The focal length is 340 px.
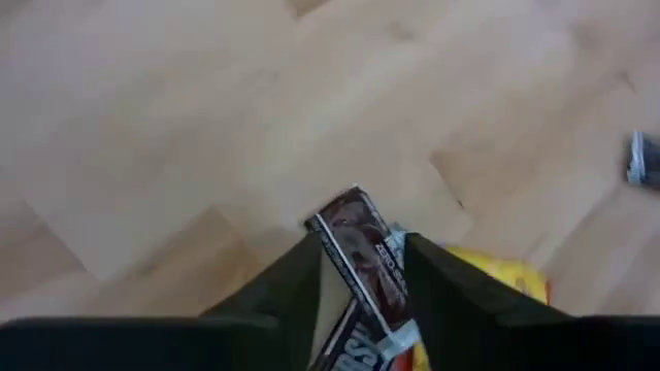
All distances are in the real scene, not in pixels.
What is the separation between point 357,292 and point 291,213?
0.043 metres

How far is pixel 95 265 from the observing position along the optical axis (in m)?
0.123

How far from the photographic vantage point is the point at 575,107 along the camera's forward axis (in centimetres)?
20.1

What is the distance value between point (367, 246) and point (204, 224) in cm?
6.7

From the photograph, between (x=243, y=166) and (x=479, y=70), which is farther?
(x=479, y=70)

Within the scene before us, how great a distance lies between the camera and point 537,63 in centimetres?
19.5

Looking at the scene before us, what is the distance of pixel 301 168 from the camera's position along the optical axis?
0.489ft

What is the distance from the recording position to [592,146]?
0.202 metres

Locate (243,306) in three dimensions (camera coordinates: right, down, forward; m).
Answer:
(-0.016, 0.022, 0.061)

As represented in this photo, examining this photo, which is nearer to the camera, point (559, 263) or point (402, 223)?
point (402, 223)

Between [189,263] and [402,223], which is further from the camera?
[402,223]

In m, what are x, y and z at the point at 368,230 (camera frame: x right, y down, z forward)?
(0.015, 0.017, 0.140)

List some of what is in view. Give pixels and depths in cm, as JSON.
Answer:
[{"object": "dark brown bar", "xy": [363, 257], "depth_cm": 13.7}]

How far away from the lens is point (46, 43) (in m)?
0.125

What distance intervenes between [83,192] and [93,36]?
6.1 cm

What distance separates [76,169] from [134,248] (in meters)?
0.037

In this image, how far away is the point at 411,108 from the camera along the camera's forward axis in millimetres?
168

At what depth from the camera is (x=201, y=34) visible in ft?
0.464
